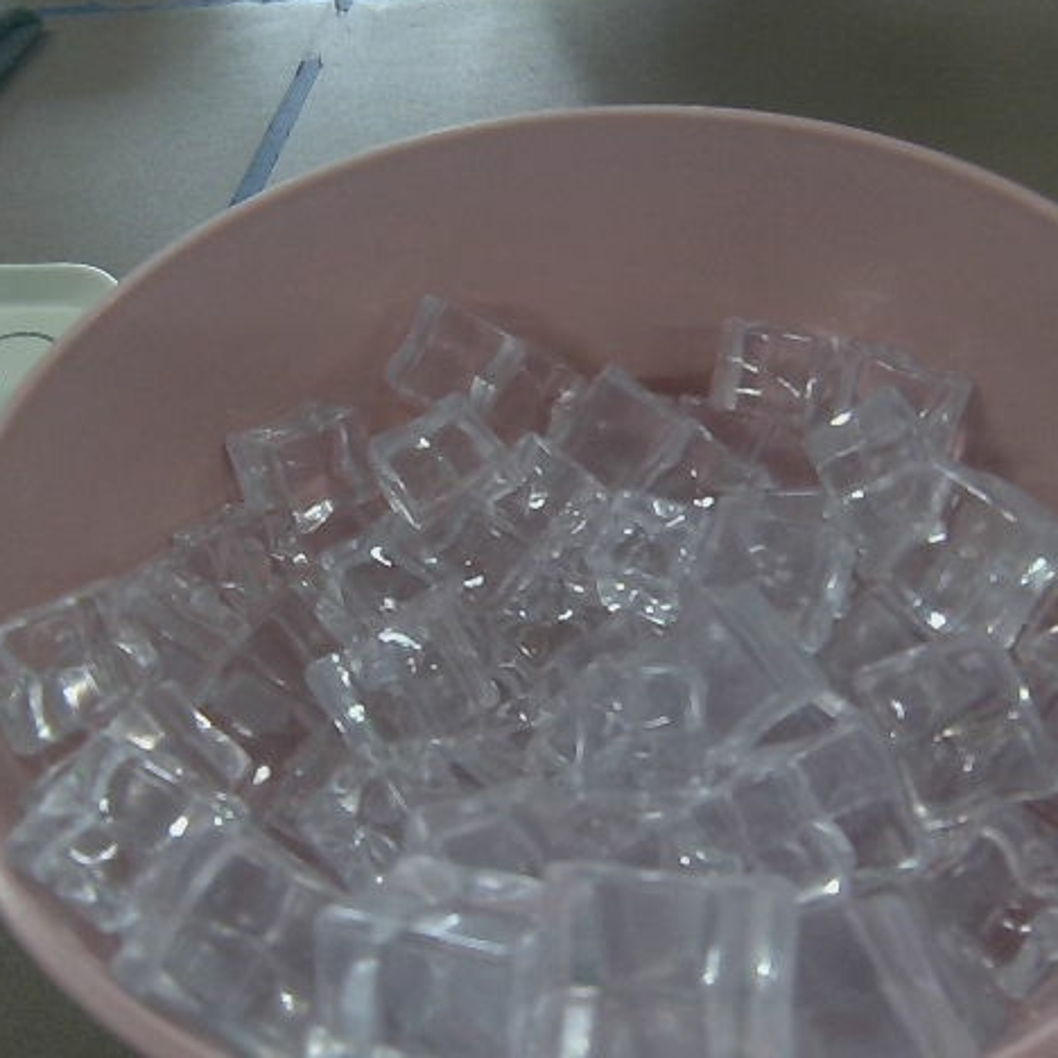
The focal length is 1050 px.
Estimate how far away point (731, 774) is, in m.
0.16
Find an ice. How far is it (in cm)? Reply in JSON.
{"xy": [672, 966], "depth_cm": 11.8}
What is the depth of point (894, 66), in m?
0.43
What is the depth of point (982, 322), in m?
0.21
